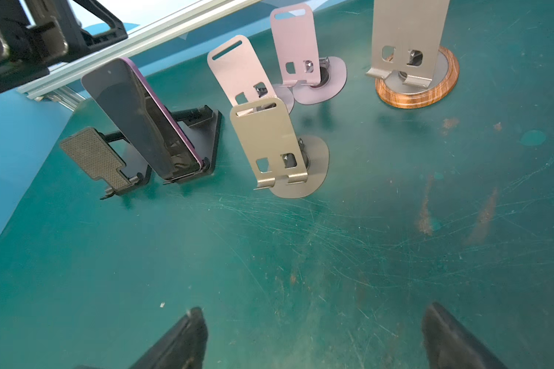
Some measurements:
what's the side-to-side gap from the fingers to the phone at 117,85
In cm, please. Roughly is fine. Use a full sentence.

Measured sideways from the fingers, the position of the phone at 117,85 is 21 centimetres left.

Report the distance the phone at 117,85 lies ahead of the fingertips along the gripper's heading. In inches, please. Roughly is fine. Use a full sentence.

The axial distance from the jaws to the phone at 117,85 is 9 inches.

